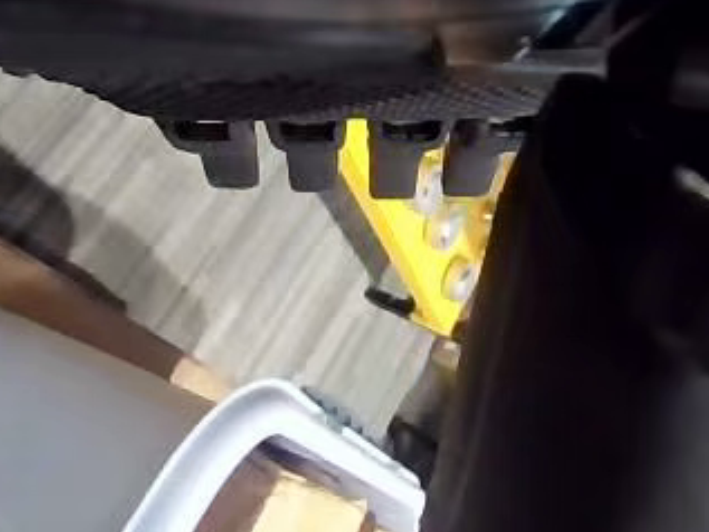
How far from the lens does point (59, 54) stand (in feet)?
0.200

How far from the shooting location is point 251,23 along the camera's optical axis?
0.171 feet

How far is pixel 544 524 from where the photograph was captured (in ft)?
0.173

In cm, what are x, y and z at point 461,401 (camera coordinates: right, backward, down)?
(1.0, -6.4, 1.3)

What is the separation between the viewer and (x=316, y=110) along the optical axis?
0.297ft

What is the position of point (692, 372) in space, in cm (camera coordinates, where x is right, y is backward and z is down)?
(2.2, -4.3, 0.7)

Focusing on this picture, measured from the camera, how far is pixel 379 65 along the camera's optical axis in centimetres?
6.1

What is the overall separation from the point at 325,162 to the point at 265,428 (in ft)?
0.821

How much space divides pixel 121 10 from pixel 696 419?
0.167ft

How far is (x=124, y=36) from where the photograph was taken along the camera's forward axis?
56 mm

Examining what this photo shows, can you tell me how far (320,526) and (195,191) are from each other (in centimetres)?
63.4

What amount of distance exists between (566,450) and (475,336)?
1.5 centimetres

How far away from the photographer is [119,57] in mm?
60

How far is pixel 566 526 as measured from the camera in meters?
0.051

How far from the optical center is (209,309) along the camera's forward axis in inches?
42.73

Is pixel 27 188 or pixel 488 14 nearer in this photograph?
pixel 488 14

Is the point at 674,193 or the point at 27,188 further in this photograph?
the point at 27,188

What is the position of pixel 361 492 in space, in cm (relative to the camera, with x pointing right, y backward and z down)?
(0.5, -45.0, 15.1)

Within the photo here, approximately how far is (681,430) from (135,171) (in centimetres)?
87.8

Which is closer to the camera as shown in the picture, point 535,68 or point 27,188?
point 535,68
